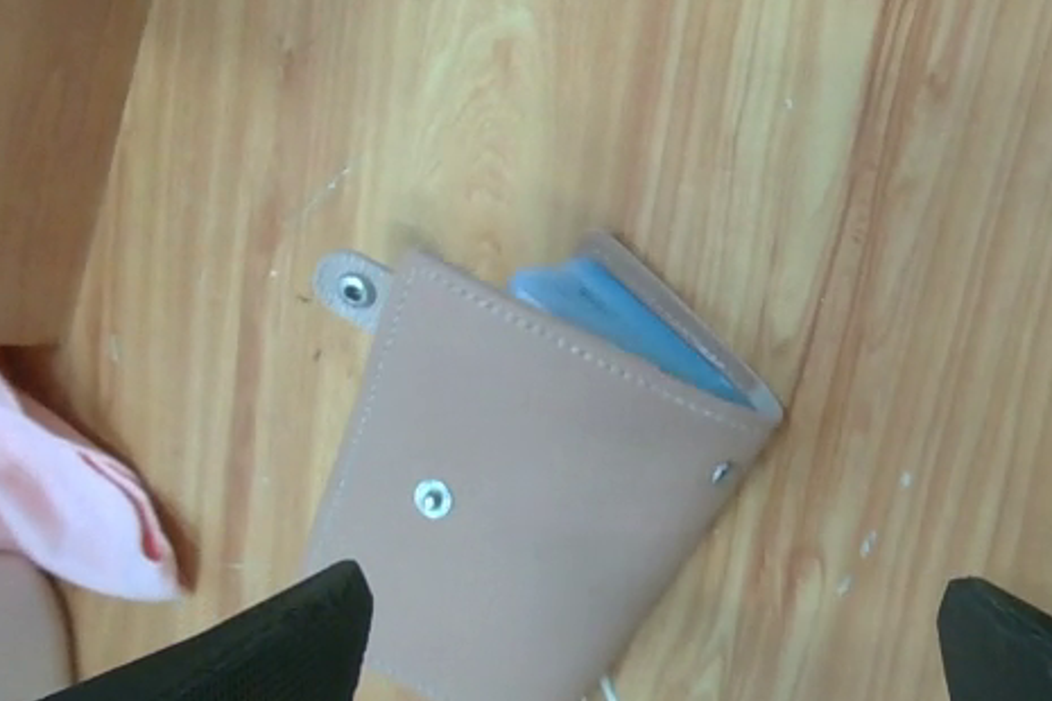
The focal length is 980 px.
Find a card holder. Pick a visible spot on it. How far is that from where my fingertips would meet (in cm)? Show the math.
Where the fingertips would meet: at (655, 593), depth ≈ 14.9 cm
Card holder: at (539, 473), depth ≈ 21.1 cm
Forward = object depth - fingertip depth = 21.1 - 14.9 = 6.2 cm
Right of the fingertips ≈ -2.5 cm
Down from the fingertips ≈ -1.8 cm
Straight-line distance = sqrt(forward^2 + right^2 + down^2) = sqrt(6.2^2 + (-2.5)^2 + (-1.8)^2) = 6.9 cm
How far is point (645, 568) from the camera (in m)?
0.218
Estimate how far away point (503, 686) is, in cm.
23.6
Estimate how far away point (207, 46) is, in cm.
32.1
